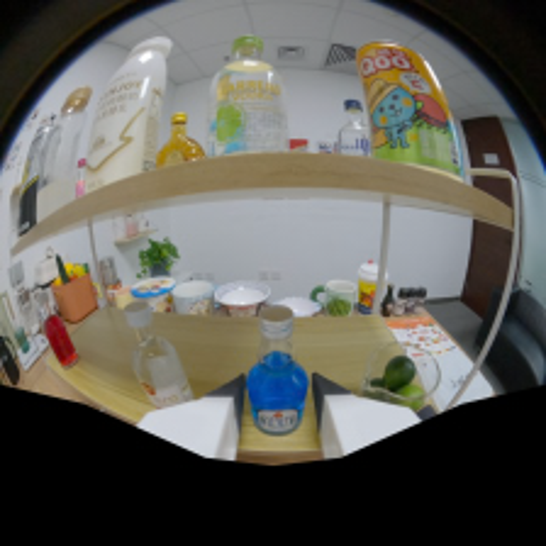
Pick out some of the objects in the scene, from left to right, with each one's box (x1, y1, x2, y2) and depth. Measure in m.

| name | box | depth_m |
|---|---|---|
| clear glass bottle | [124, 302, 193, 410] | 0.117 |
| green potted plant | [136, 236, 180, 278] | 1.258 |
| small yellow bottle | [156, 112, 205, 168] | 0.168 |
| white bowl | [214, 280, 271, 317] | 0.551 |
| green lime | [217, 105, 244, 141] | 0.068 |
| white bowl | [275, 297, 322, 317] | 0.575 |
| clear glass bottle | [339, 100, 370, 156] | 0.147 |
| clear glass bowl | [361, 341, 441, 412] | 0.113 |
| green lime | [383, 356, 417, 392] | 0.118 |
| green lime | [395, 385, 424, 412] | 0.098 |

